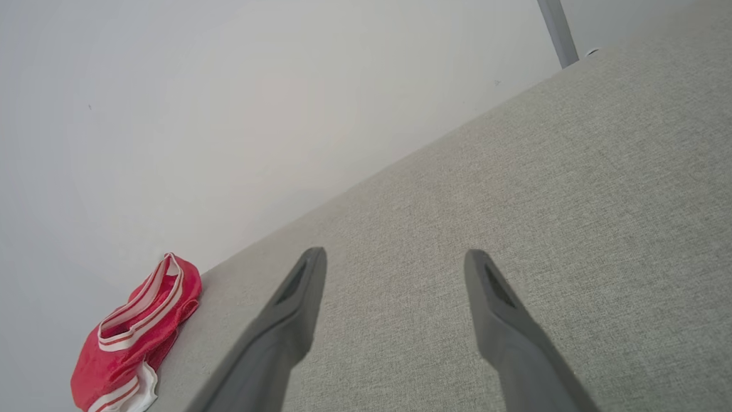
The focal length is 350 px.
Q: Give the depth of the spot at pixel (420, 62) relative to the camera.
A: I'd estimate 56.4 cm.
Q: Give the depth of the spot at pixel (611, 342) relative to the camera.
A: I'd estimate 15.6 cm.
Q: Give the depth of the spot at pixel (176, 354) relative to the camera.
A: I'd estimate 43.2 cm.
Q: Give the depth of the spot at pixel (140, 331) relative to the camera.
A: I'd estimate 43.6 cm.
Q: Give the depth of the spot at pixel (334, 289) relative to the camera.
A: I'd estimate 31.5 cm.
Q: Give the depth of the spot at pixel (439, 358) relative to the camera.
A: I'd estimate 20.6 cm.
